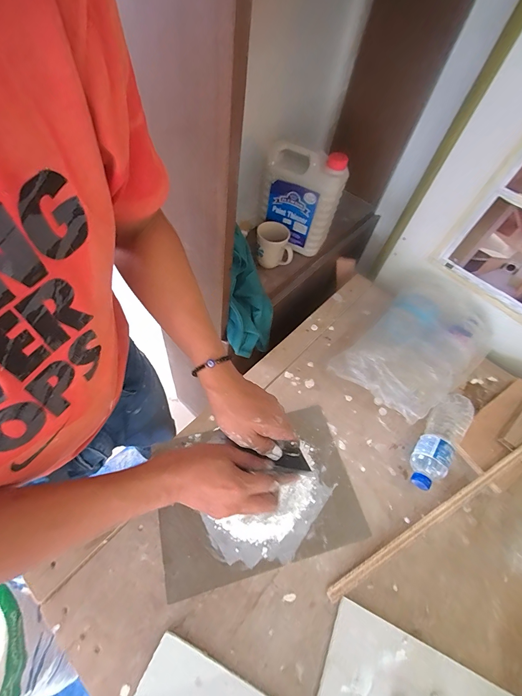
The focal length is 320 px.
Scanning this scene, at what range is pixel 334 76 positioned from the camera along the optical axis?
33.44 inches

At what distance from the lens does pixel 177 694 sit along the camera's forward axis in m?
0.42

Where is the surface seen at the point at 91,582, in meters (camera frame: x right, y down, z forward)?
(-0.252, 0.346, 0.478)

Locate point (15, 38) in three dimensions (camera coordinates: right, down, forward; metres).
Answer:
(-0.127, -0.160, 0.159)

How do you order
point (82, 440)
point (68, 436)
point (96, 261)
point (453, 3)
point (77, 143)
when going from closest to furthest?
point (77, 143) < point (96, 261) < point (68, 436) < point (82, 440) < point (453, 3)

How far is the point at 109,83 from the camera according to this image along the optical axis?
20.5cm

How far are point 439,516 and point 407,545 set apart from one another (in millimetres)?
77

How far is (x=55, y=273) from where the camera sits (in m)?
0.24

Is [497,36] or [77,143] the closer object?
[77,143]

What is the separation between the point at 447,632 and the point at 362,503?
196 millimetres

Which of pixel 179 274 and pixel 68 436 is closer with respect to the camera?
pixel 68 436

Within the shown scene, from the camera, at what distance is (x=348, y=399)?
0.69 m

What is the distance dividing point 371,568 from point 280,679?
0.636 ft

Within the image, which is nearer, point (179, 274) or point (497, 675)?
point (179, 274)

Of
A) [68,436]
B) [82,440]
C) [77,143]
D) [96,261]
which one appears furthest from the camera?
[82,440]

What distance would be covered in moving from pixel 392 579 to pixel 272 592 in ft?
0.63

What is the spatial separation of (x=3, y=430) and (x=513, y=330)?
0.93m

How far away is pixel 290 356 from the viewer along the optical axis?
0.73 m

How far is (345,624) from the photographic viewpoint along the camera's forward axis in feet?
1.58

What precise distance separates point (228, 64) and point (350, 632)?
724 millimetres

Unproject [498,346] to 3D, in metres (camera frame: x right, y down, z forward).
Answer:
(0.572, -0.006, 0.796)

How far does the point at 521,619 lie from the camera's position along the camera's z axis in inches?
20.46

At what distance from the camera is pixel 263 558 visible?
0.52 meters
